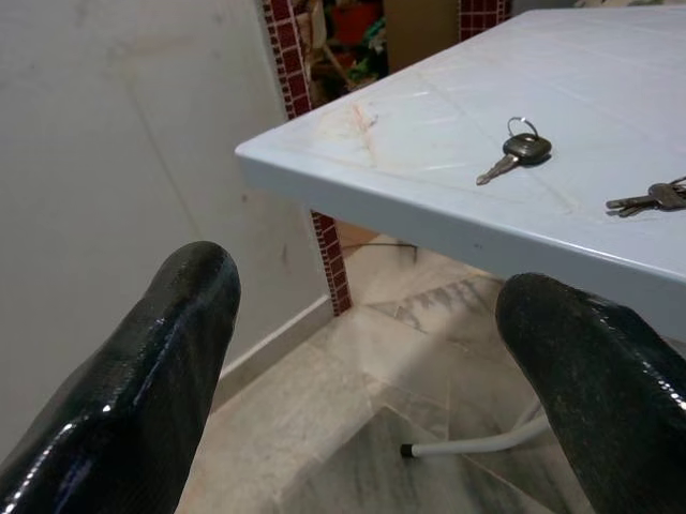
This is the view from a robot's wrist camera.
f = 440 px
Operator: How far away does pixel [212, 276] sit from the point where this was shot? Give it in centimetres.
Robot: Somewhere near 8.8 centimetres.
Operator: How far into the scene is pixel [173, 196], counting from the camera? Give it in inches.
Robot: 34.8 inches, roughly.
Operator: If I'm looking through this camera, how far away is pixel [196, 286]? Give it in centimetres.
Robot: Around 8.1 centimetres.
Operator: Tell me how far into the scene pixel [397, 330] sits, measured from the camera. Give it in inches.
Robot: It's about 48.0 inches away.
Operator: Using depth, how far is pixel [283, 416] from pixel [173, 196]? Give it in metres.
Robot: 0.572 metres
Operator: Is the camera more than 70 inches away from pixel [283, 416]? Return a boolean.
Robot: false
